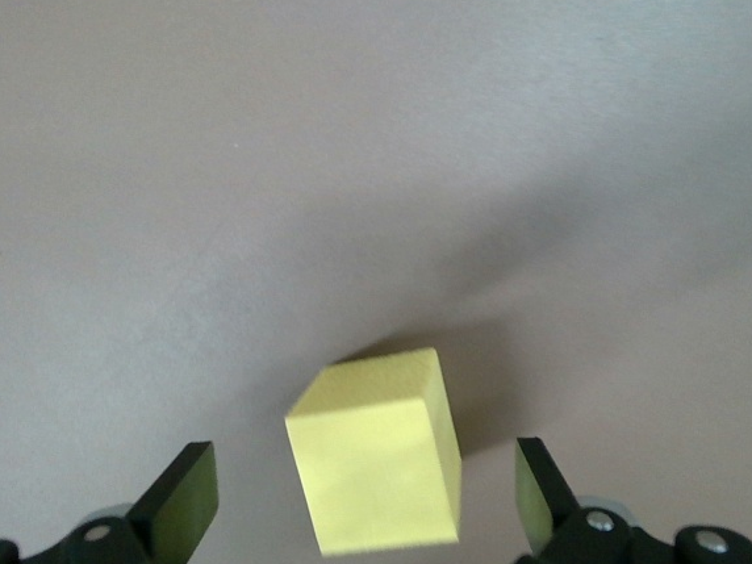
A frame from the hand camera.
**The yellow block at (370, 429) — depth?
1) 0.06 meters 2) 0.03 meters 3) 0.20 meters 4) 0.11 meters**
3) 0.20 meters

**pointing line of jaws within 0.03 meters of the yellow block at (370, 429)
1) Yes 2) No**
1) Yes

